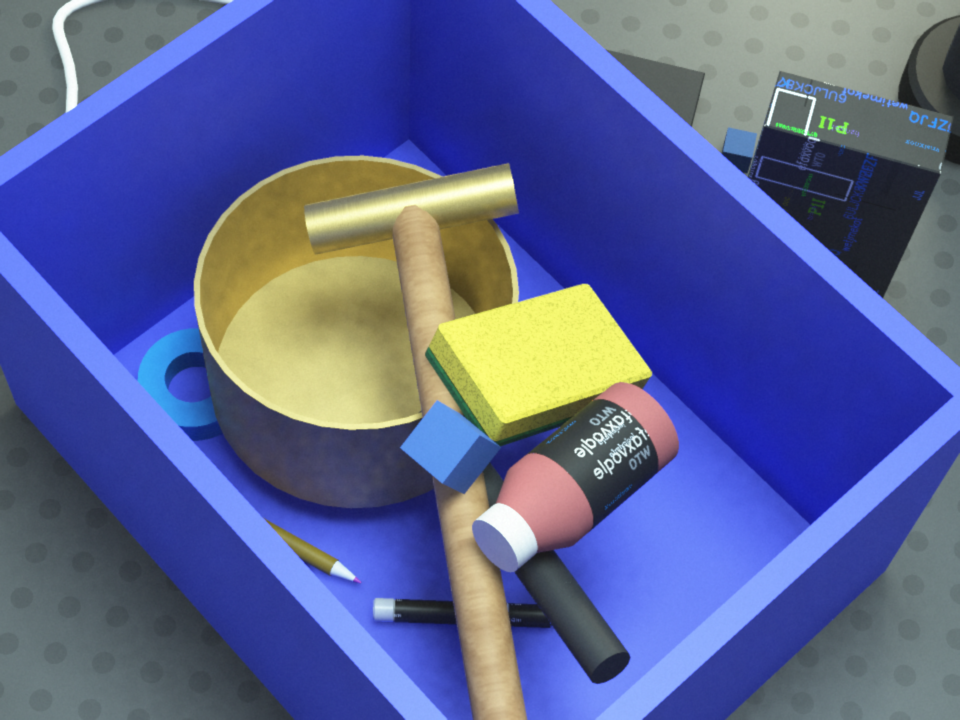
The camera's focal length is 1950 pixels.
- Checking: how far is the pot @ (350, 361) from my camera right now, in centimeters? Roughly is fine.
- 110 cm
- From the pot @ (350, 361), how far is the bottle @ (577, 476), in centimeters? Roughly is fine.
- 24 cm
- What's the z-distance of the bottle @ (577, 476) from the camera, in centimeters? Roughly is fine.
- 90 cm
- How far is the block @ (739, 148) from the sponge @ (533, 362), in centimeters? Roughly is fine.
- 29 cm
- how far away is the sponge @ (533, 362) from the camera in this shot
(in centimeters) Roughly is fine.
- 96 cm
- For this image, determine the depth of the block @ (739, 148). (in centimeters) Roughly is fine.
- 119 cm
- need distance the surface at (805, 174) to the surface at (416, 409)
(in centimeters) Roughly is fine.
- 25 cm
